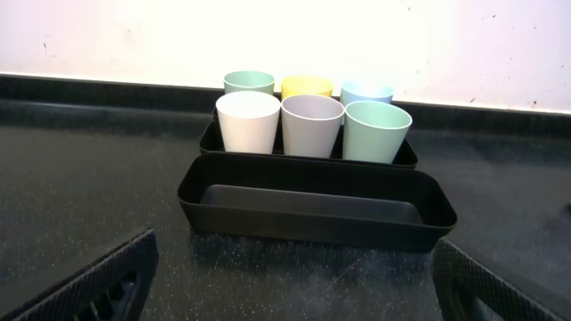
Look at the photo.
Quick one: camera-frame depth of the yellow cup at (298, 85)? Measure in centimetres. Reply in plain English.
The depth of the yellow cup at (298, 85) is 42.3 centimetres.
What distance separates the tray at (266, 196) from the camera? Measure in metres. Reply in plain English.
From the lens, the tray at (266, 196) is about 0.335 metres away.
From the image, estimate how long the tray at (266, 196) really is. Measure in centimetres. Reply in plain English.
The maximum extent of the tray at (266, 196) is roughly 26.0 centimetres.
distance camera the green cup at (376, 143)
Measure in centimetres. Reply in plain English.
The green cup at (376, 143) has a depth from the camera of 32.1 centimetres.
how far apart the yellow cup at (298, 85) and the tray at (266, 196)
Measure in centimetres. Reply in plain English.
The segment joining the yellow cup at (298, 85) and the tray at (266, 196) has a length of 18.1 centimetres.
